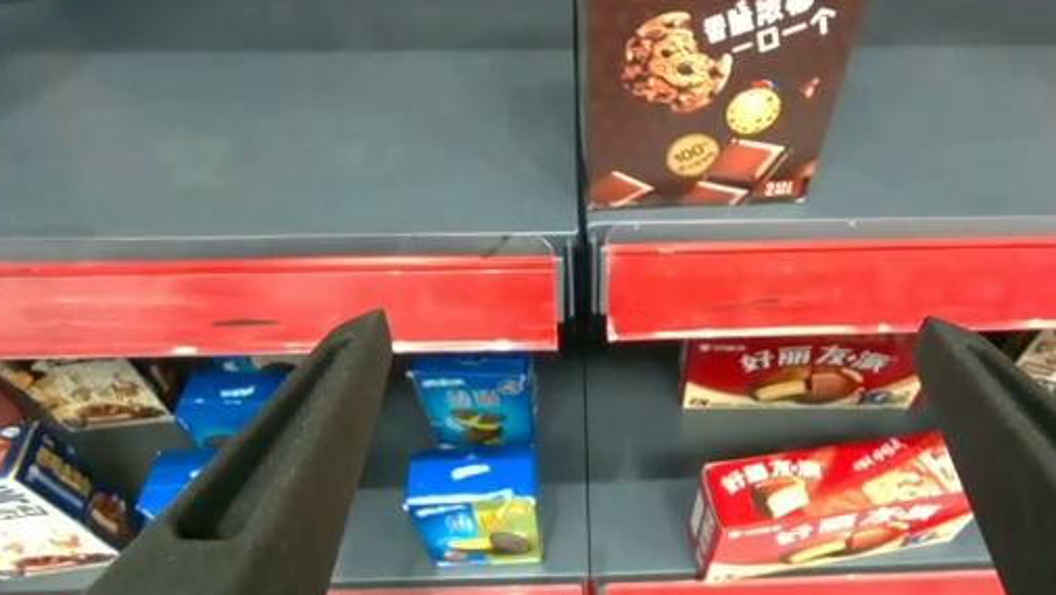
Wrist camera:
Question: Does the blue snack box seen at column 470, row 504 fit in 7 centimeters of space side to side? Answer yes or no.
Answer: no

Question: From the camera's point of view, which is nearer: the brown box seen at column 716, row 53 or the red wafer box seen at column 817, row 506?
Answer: the brown box

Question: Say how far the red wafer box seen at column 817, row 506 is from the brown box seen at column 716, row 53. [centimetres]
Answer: 37.9 centimeters

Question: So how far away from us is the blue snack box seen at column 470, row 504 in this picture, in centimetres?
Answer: 50.0 centimeters

